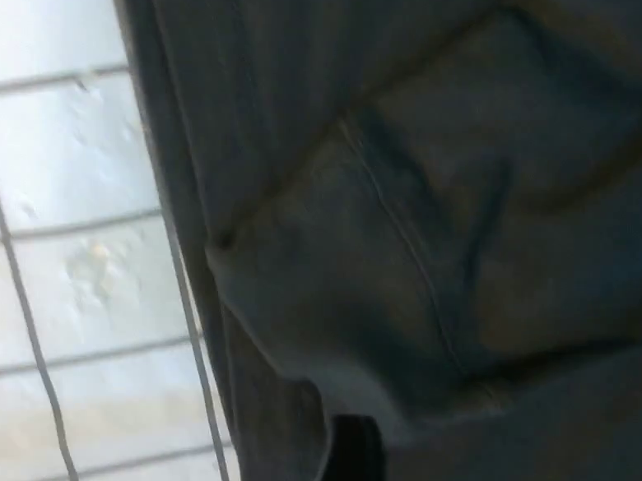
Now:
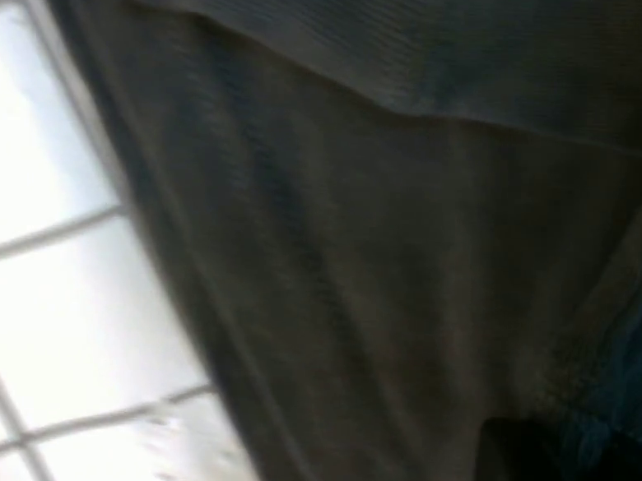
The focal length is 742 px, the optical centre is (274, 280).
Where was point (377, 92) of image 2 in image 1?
out of view
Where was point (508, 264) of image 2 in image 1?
[354, 7]
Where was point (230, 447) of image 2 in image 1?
[134, 121]
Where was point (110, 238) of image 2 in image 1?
out of view
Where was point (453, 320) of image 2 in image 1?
[311, 43]
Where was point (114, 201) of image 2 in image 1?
out of view
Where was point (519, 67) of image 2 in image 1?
out of view
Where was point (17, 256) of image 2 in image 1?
out of view
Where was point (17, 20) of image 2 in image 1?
out of view
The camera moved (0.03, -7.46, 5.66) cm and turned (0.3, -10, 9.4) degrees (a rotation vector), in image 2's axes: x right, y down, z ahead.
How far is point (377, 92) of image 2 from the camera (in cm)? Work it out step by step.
Same point in image 1: out of view, so can't triangulate
Depth ≈ 12.8 cm
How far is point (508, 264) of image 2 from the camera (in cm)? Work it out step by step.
Same point in image 1: (354, 7)
Lens distortion: small
Without the rotation = (354, 7) rotated by (-0.3, 10, -9.4) degrees = (440, -17)
Disparity in y = -17 - 264 = -281 px
Pixels from centre = -17 - 280 = -297 px
Depth = (focal length * move down - pixels from centre * move ahead) / disparity = (742 * (-7.46) - (-297) * 5.66) / (-281) = (-5535.32 - (-1681.02)) / (-281) = -3854.3 / (-281) = 13.7 cm
